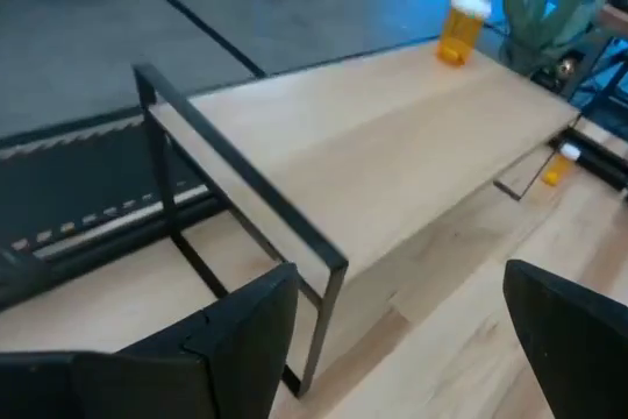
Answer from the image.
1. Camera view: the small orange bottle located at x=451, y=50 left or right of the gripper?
right
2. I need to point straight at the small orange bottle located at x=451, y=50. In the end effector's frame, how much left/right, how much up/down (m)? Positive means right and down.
0.088, -0.084
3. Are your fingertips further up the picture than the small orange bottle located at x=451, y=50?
no
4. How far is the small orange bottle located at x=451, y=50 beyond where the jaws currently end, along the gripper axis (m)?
0.380
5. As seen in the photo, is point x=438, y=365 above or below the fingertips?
below
